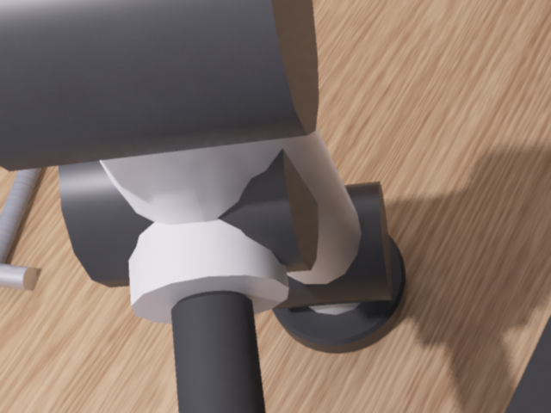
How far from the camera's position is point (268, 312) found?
0.799m

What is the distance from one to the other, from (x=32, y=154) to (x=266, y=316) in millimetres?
542

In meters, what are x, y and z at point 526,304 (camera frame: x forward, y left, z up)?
(0.744, -0.244, -0.095)

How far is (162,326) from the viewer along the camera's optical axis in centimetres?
81.9

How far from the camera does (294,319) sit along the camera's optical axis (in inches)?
29.59

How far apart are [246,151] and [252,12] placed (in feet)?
0.377

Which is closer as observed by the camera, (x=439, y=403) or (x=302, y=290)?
(x=302, y=290)

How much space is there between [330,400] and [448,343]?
128 millimetres

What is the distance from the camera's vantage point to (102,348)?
822mm

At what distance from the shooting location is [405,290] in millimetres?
760

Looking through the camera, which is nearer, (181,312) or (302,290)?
(181,312)

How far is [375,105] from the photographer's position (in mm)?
894

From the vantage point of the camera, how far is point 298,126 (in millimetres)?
264

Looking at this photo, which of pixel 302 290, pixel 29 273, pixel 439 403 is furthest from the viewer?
pixel 29 273

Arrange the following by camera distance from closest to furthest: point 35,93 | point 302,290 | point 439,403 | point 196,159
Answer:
point 35,93, point 196,159, point 302,290, point 439,403

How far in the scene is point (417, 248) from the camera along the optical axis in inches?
31.37

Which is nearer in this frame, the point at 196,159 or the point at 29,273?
the point at 196,159

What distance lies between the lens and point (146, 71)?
0.241 metres

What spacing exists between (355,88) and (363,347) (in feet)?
1.057

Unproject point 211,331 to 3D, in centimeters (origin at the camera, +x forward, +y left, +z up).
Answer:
(37.4, 3.1, -6.1)

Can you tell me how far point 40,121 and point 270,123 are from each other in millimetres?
78

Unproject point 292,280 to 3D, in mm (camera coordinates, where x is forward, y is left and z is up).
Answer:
(664, -15, -64)

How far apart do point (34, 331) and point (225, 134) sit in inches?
25.79
